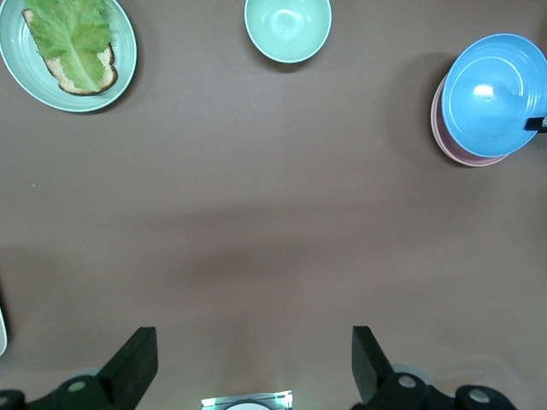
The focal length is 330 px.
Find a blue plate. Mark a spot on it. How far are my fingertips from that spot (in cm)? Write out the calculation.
Where the fingertips would meet: pixel (255, 333), depth ≈ 16.4 cm
Blue plate: pixel (494, 90), depth ≈ 61.4 cm
Ahead = object depth - fingertip depth = 61.4 - 16.4 = 45.0 cm
Right of the fingertips ≈ 41.8 cm
Down from the fingertips ≈ -28.4 cm
Straight-line distance = sqrt(ahead^2 + right^2 + down^2) = sqrt(45.0^2 + 41.8^2 + (-28.4)^2) = 67.7 cm
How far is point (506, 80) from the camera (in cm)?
60.8
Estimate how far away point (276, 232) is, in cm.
63.6
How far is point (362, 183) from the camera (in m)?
0.633
